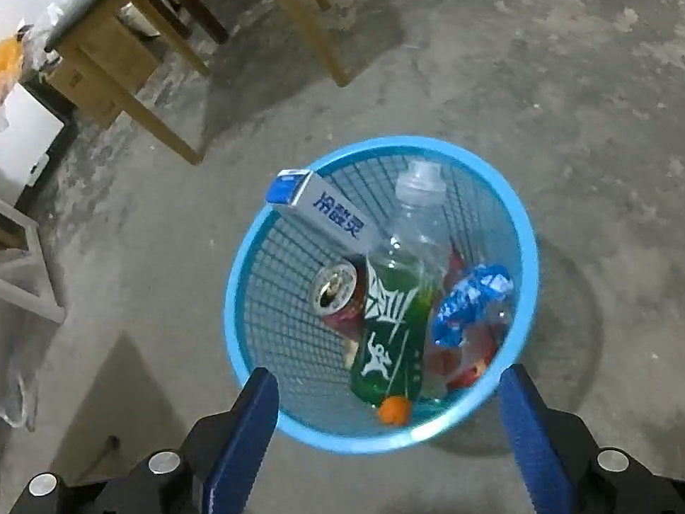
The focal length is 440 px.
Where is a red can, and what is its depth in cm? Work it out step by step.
Position in the image: (337, 297)
Edges: (334, 330), (340, 261)
Apparent size = √((340 − 334)² + (330 − 261)²) = 69 px
True size ≈ 6.3 cm
Depth = focal length × true size ÷ apparent size = 440 × 6.3 ÷ 69 = 40.2 cm
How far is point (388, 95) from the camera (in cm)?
69.5
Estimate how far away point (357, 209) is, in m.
0.374
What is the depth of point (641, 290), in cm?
44.6
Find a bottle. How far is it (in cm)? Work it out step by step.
Position in the image: (407, 267)
Edges: (367, 275), (439, 291)
Apparent size = √((439 − 367)² + (291 − 275)²) = 74 px
True size ≈ 6.2 cm
Depth = focal length × true size ÷ apparent size = 440 × 6.2 ÷ 74 = 36.9 cm
